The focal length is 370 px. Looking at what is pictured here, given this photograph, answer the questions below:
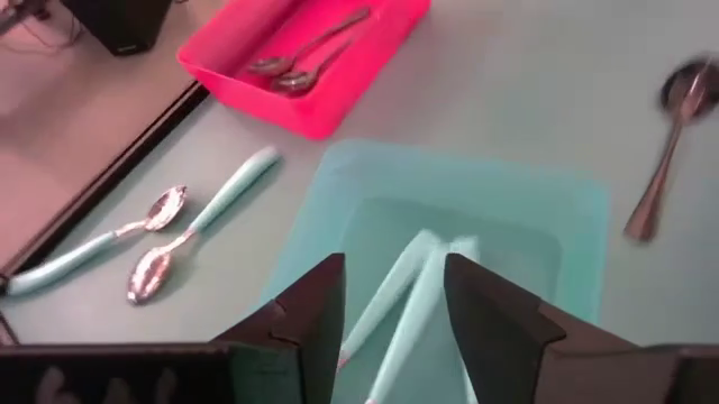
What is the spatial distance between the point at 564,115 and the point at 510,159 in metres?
0.069

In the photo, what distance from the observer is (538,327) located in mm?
63

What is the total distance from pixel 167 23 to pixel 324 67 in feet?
1.014

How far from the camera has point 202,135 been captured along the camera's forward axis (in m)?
0.415

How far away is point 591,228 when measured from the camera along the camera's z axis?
0.901 ft

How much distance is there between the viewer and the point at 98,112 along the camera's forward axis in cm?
48.1

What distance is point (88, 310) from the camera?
1.117ft

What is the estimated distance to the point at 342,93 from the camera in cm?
35.5

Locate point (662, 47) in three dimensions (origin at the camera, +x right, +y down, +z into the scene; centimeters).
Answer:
(28.3, -14.9, 34.0)

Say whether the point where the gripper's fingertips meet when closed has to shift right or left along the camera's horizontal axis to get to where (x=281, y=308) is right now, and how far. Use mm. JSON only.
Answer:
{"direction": "left", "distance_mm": 26}

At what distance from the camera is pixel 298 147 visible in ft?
1.234

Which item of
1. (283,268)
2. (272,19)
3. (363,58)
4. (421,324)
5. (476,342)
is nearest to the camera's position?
(476,342)

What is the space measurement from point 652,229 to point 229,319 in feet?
1.104

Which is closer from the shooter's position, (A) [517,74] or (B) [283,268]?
(B) [283,268]

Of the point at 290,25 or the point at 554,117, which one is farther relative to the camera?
the point at 290,25

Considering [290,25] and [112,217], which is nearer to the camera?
[112,217]

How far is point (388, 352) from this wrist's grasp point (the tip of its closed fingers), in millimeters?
175

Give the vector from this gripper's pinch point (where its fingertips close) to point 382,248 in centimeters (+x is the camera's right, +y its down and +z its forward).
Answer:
(0.6, 1.7, 19.4)

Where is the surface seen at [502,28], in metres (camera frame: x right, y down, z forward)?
(0.153, -0.194, 0.396)

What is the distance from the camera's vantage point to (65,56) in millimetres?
574

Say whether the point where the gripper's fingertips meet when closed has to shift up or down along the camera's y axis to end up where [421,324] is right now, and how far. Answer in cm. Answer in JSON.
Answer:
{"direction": "down", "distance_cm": 6.9}

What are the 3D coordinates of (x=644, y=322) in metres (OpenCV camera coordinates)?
(0.186, 0.078, 0.238)

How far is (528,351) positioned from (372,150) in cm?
30.3

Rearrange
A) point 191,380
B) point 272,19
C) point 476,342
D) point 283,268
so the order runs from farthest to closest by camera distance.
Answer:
point 272,19 > point 283,268 > point 476,342 > point 191,380

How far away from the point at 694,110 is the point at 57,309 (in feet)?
1.982

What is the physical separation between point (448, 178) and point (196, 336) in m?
0.254

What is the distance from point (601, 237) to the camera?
0.270m
